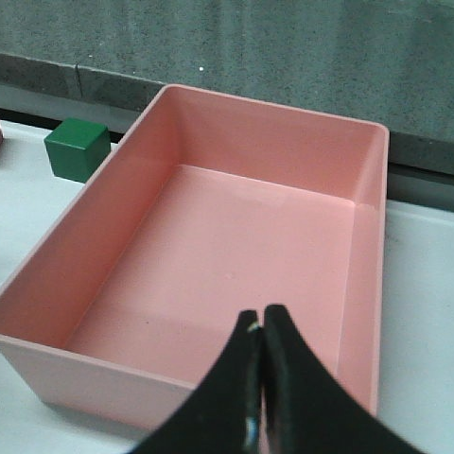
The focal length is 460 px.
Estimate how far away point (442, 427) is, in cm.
36.3
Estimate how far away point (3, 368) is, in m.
0.365
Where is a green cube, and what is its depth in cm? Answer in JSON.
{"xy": [78, 146], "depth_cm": 49.6}
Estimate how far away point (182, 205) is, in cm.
50.5
